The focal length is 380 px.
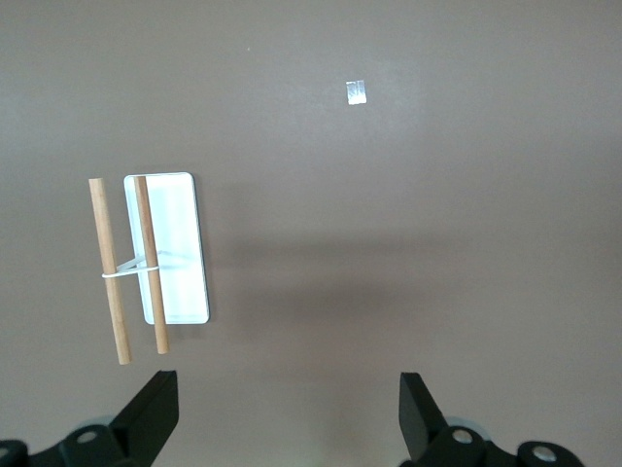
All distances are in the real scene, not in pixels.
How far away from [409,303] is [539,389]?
25.5cm

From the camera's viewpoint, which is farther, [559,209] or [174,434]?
[174,434]

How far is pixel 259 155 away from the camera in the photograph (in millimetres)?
553

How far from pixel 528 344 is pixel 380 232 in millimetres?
293

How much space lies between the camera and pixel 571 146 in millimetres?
520

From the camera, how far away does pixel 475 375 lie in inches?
23.54

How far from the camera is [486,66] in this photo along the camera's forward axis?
1.665 feet

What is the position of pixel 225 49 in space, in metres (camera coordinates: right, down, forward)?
(-0.124, -0.265, 0.526)

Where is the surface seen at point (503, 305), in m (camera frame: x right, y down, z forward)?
(0.290, 0.103, 0.572)

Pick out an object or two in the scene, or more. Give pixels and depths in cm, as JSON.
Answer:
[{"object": "sticks", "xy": [110, 269], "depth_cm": 45.9}, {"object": "tray", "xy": [179, 282], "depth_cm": 59.5}]

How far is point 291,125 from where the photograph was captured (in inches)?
21.30

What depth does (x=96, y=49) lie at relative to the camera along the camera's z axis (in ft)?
1.766

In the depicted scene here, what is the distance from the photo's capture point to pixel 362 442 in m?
0.637

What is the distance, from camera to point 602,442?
605 millimetres

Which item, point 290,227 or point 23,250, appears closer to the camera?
point 290,227

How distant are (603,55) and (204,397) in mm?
781

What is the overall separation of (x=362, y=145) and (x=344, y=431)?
0.470 m

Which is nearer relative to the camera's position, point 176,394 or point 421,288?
point 176,394
